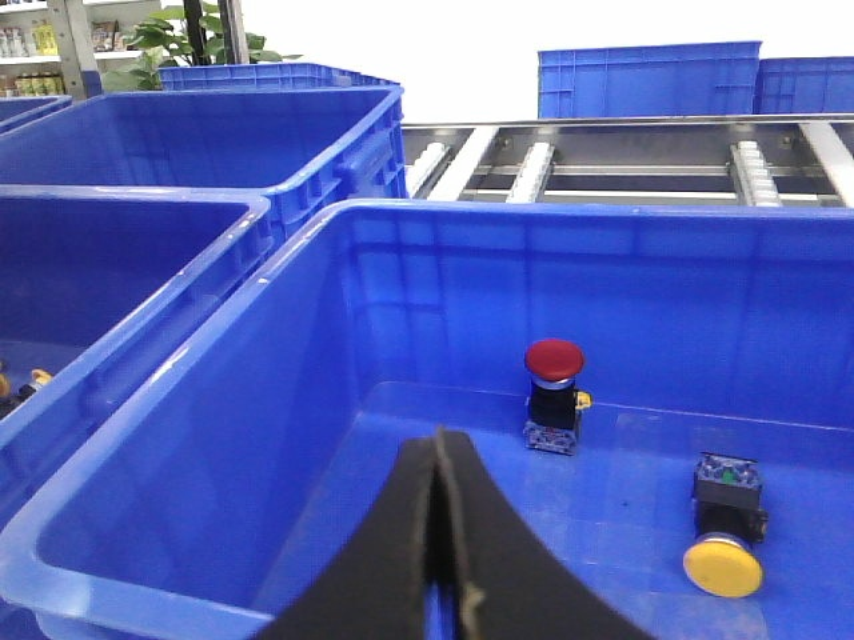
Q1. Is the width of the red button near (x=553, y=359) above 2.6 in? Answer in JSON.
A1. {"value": false}

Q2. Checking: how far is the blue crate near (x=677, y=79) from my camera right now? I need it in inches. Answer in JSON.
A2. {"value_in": 45.3}

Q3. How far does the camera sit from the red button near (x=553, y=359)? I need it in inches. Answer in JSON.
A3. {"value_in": 16.3}

